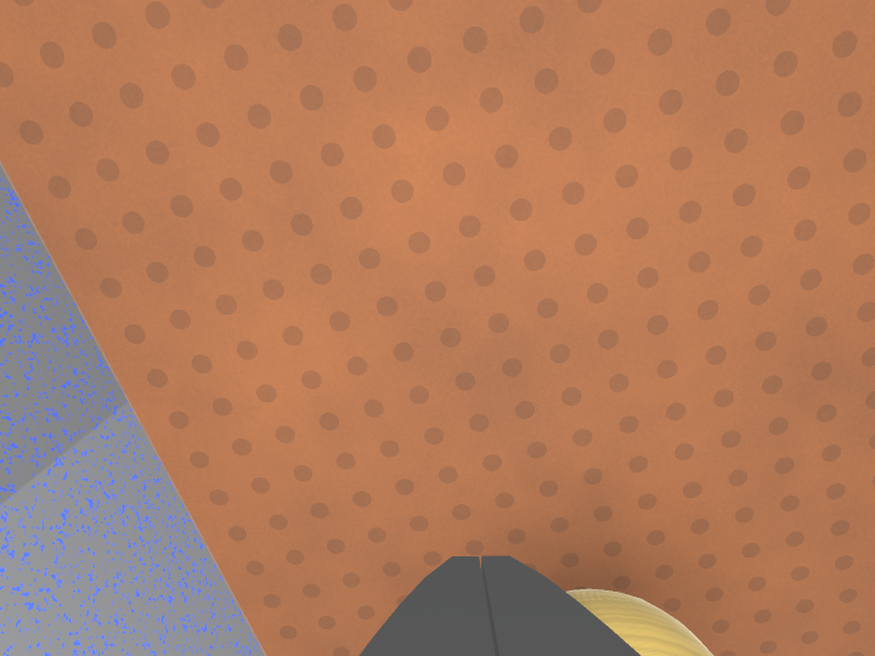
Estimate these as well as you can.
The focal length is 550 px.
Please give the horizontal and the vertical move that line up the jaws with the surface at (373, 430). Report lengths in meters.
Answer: 0.025 left, 0.013 up
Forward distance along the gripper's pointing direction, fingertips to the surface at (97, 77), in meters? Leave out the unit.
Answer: 0.042
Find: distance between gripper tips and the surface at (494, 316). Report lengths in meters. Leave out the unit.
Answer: 0.060
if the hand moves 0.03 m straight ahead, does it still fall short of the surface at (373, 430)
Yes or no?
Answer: yes
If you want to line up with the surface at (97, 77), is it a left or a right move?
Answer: left
